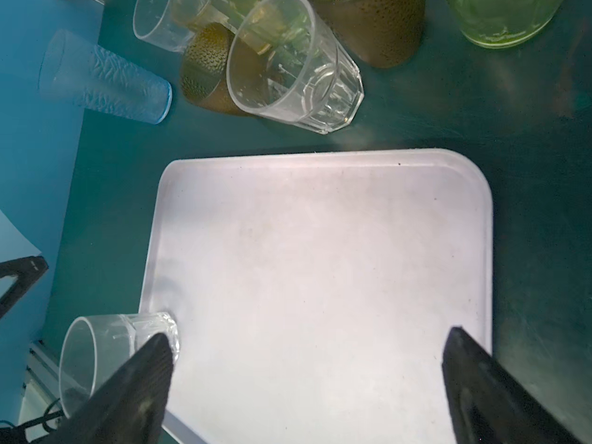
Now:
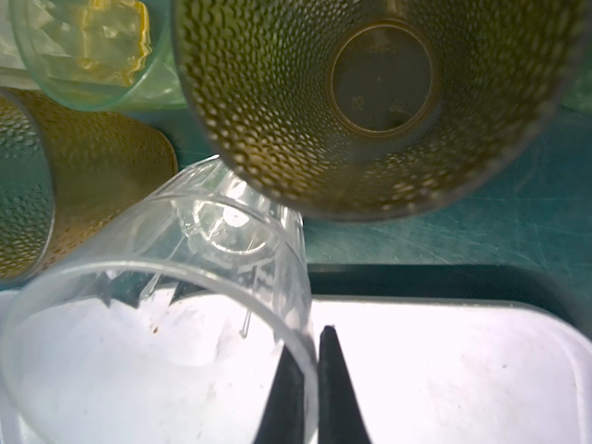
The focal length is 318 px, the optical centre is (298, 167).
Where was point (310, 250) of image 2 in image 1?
[337, 135]
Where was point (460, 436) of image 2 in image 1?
[404, 248]
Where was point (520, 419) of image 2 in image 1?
[441, 235]
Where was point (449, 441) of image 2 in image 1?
[397, 252]
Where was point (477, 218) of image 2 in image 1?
[432, 111]
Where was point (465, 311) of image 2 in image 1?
[416, 164]
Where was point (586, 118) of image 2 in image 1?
[499, 50]
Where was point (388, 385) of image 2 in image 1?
[367, 216]
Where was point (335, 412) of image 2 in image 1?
on the gripper
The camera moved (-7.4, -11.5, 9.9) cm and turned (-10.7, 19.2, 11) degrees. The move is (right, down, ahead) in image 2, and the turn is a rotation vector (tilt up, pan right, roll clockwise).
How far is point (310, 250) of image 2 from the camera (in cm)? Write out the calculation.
Match in image 1: (337, 135)
Lens distortion: small
Corrected for the turn = (337, 135) rotated by (10.7, -19.2, -11) degrees = (216, 75)
Shift in y = 75 - 250 = -175 px
Pixels from centre = 75 - 167 = -92 px
Depth = (focal length · move down - pixels from centre · move ahead) / shift = (318 · (-11.5) - (-92) · 9.9) / (-175) = (-3657 - (-910.8)) / (-175) = -2746.2 / (-175) = 15.7 cm
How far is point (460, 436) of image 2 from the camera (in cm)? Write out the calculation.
Match in image 1: (404, 248)
Lens distortion: small, but non-square pixels can throw off triangulation
Depth ≈ 14.7 cm
